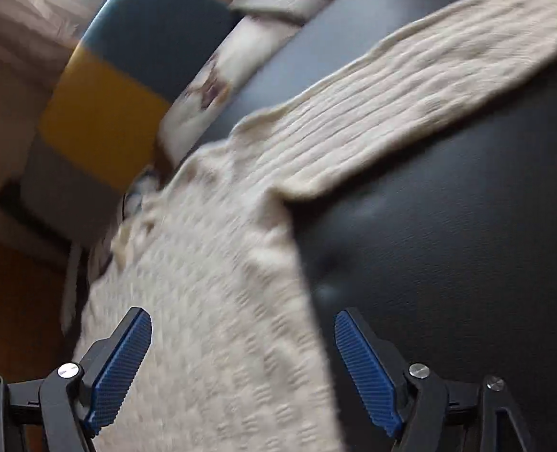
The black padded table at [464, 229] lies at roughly 0.14 meters from the camera.
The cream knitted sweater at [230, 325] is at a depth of 0.22 meters.
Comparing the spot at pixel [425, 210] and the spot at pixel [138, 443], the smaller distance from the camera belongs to the spot at pixel [425, 210].
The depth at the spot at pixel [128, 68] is 0.74 meters.
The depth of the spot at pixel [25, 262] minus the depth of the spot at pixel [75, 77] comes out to 0.54 meters.
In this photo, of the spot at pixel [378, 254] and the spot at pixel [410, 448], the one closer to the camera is the spot at pixel [410, 448].
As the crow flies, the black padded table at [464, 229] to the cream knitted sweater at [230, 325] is 0.18 meters.
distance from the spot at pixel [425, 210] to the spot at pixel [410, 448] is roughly 0.14 meters
